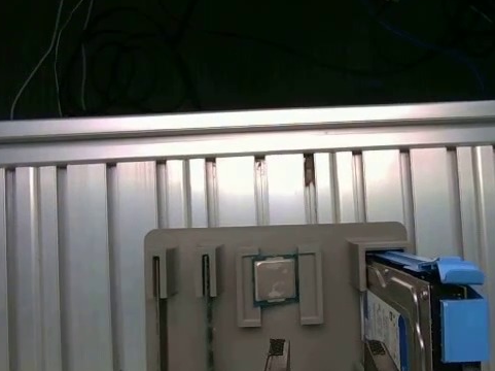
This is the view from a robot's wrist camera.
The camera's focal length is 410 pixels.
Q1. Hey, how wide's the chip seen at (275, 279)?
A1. 3.1 cm

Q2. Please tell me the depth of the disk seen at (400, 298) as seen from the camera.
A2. 21.1 cm

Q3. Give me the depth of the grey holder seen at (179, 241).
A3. 31.8 cm

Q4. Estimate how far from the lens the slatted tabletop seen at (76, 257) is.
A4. 32.1 cm

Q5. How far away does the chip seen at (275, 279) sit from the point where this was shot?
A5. 31.0 cm

